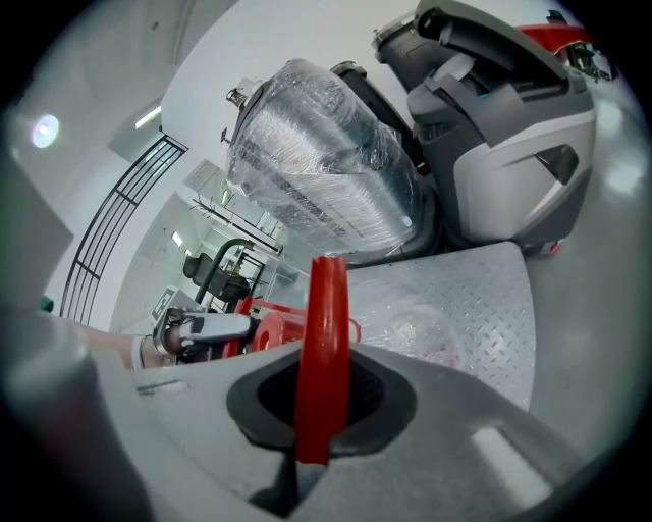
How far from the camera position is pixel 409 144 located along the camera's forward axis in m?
0.942

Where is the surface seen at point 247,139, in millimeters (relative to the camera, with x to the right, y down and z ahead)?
(-284, -440, 419)

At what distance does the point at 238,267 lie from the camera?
3.028 m

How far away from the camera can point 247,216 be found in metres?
3.398

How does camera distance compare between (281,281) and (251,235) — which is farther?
(251,235)

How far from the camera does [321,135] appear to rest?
401mm

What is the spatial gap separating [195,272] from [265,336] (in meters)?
2.024

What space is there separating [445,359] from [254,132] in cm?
99.1

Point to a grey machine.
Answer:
(508, 132)

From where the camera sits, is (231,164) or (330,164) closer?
(330,164)

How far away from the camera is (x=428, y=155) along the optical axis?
1.212ft

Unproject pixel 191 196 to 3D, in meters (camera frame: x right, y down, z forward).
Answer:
(-2.562, -1.275, 2.194)

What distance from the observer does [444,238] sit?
68.5cm

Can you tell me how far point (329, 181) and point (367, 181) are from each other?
13.2 cm

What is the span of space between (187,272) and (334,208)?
1931 mm

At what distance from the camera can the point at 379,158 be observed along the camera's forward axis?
464mm

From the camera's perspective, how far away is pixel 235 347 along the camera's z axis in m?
0.150
